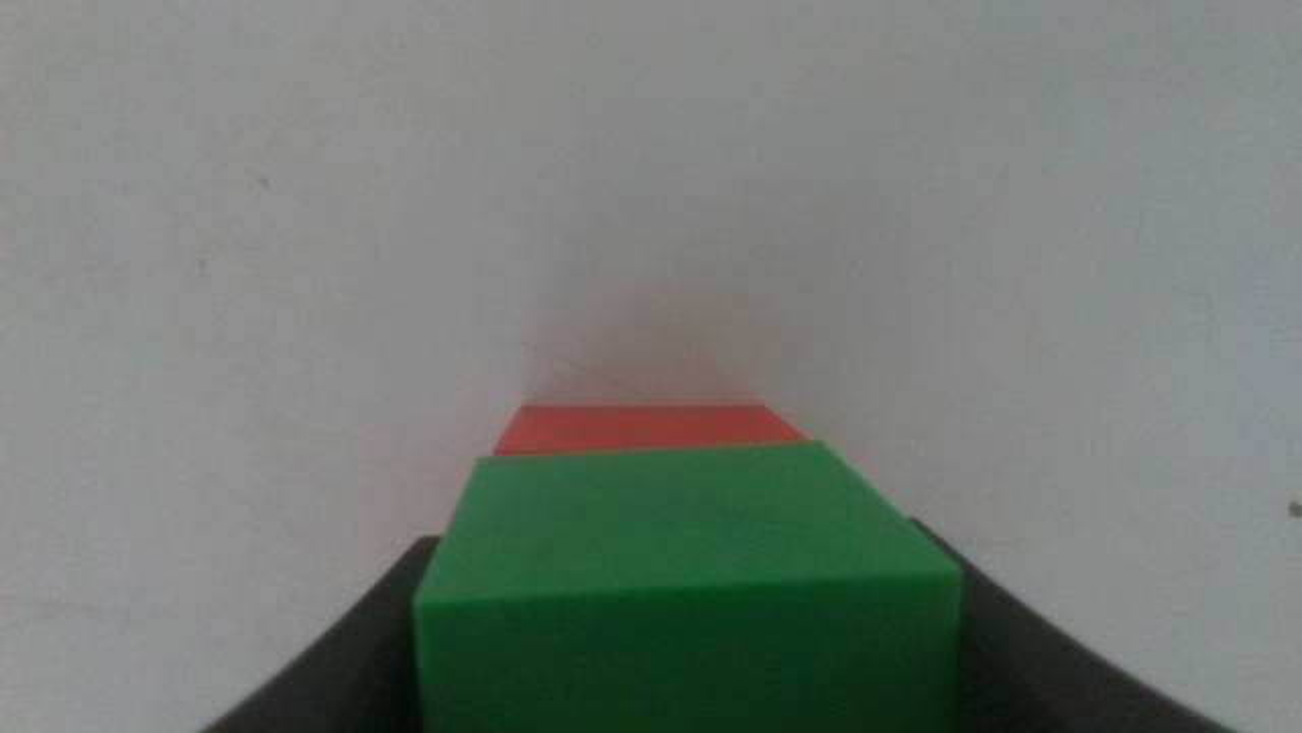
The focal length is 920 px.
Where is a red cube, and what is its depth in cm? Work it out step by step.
Location: (649, 426)
Endpoints: (504, 431), (783, 420)
Size in pixels = sqrt((783 - 504)^2 + (431 - 420)^2) = 279 px
Actual size: about 5.5 cm
Distance from the camera = focal length * actual size / size in pixels = 920 * 5.5 / 279 = 18.1 cm
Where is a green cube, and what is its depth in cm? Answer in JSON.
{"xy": [688, 591], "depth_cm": 9.0}
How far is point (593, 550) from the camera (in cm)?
10.0
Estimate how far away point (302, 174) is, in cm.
17.5
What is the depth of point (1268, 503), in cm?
19.3
